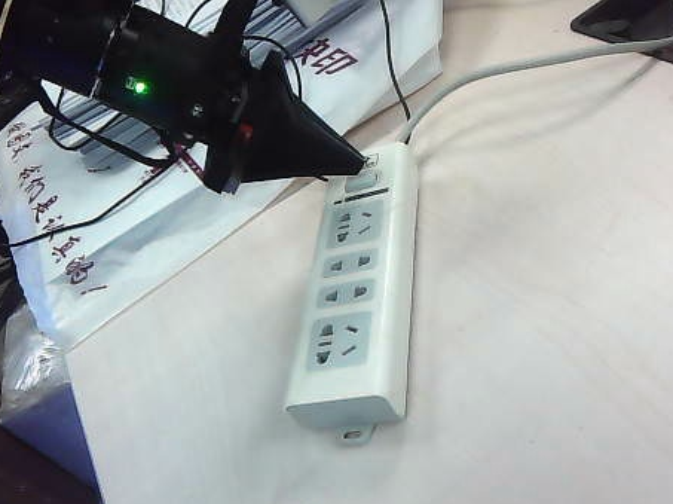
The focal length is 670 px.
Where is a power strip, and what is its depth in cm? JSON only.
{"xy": [349, 372], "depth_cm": 33.7}
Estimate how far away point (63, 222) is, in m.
0.563
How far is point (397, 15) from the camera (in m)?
0.562
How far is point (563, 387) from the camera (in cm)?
32.7
